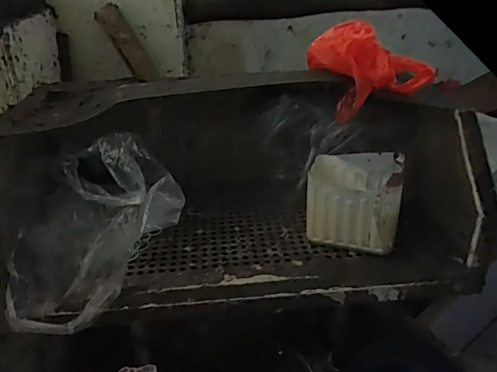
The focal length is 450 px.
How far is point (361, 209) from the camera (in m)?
0.906
